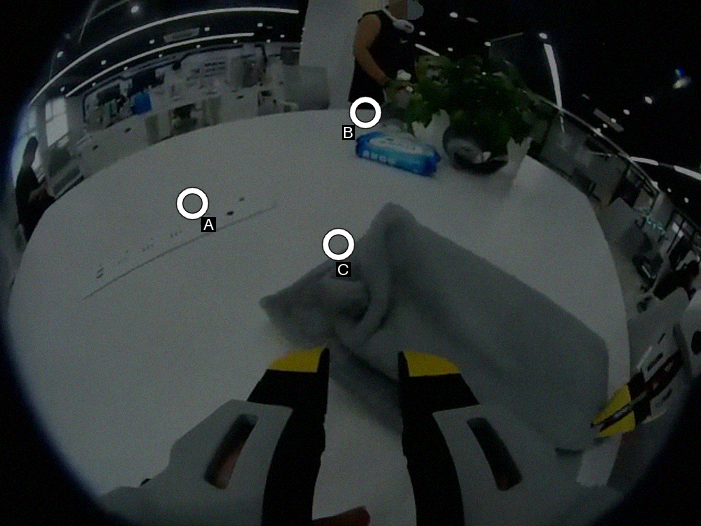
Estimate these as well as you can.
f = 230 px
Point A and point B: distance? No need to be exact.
approx. 892mm
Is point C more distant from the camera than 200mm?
yes
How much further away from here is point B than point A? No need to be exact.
approx. 644mm
